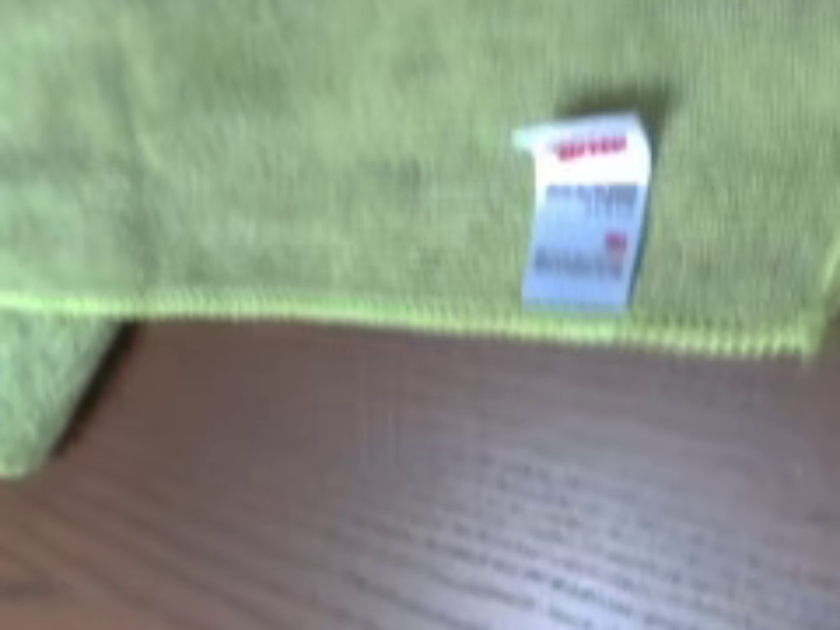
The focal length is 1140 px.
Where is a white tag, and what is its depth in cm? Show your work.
Location: (589, 155)
Edges: (582, 120), (582, 306)
Size in pixels = 306 - 120 = 186 px
True size ≈ 3.2 cm
Distance from the camera = focal length * true size / size in pixels = 1140 * 3.2 / 186 = 19.6 cm
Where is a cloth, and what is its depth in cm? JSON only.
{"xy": [222, 26], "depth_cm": 23.4}
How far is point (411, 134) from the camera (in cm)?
22.0
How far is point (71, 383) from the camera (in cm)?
28.6
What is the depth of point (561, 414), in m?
0.21
